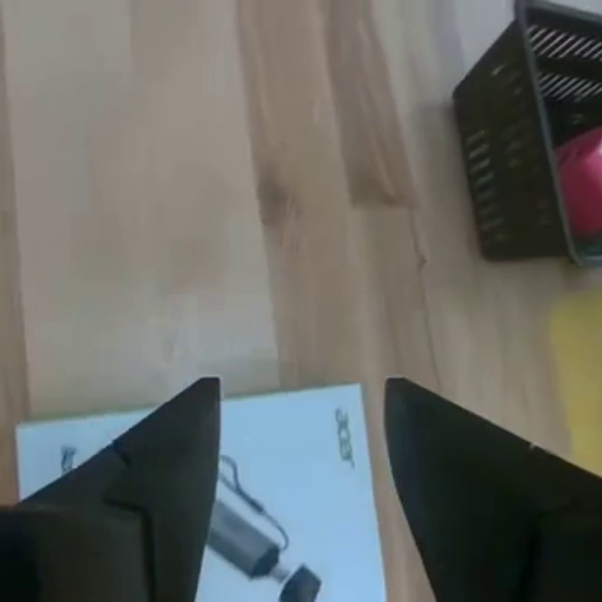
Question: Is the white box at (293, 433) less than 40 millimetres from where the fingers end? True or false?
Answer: False.

